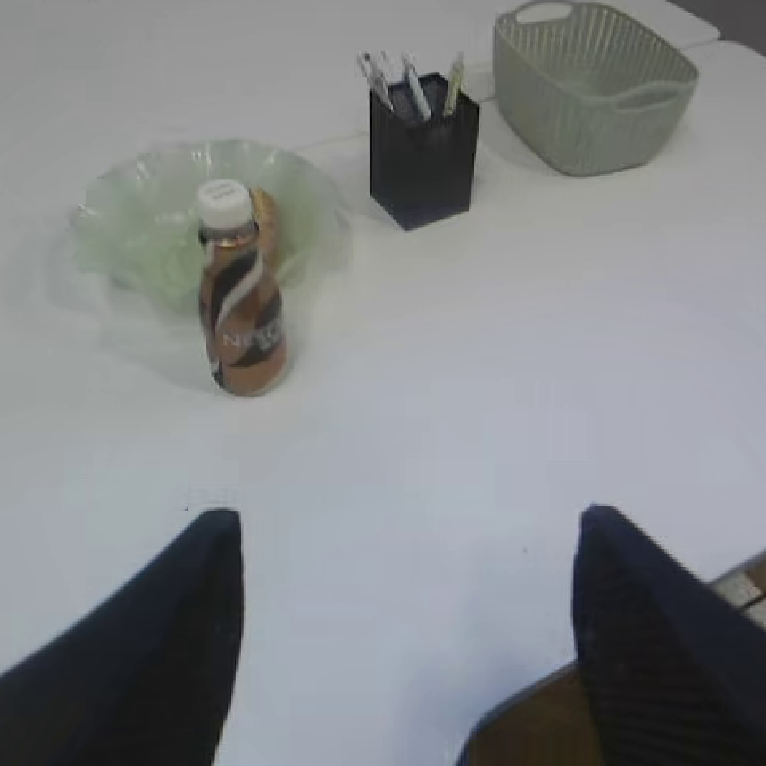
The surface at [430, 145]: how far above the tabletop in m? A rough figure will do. 0.08 m
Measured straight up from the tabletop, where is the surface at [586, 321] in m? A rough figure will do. 0.00 m
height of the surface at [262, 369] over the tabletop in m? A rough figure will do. 0.03 m
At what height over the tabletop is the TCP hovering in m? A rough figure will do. 0.34 m
